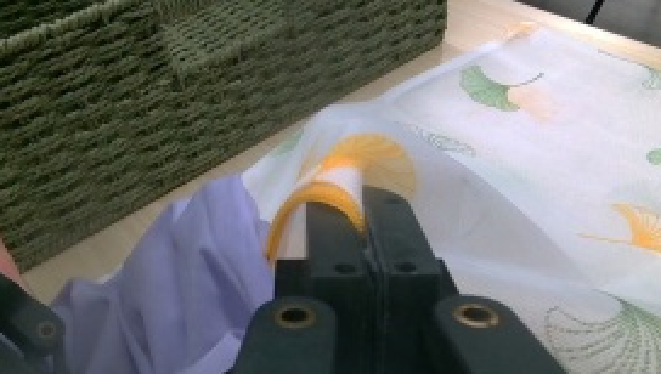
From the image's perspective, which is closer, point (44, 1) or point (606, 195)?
point (606, 195)

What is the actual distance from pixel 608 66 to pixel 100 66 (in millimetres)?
338

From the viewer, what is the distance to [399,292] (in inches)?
3.06

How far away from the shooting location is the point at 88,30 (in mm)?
253

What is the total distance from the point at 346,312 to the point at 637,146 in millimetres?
307

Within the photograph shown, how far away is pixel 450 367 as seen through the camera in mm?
63

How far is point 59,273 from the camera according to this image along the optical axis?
0.949ft

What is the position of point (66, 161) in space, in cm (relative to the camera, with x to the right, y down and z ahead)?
(-14.2, -1.4, 27.7)

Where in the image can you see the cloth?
(181, 282)

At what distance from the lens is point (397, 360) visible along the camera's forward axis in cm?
7.9

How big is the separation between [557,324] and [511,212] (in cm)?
6.8

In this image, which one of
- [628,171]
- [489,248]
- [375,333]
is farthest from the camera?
[628,171]

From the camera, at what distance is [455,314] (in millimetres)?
70

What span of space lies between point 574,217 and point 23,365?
0.860 ft

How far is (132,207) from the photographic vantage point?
316 millimetres

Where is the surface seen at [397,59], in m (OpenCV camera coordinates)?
(0.051, -0.097, 0.410)

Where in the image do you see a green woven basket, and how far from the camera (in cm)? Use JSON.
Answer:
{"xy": [156, 42], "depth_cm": 27.9}

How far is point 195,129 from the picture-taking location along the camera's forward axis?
12.58 inches

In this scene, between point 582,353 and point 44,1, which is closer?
point 582,353
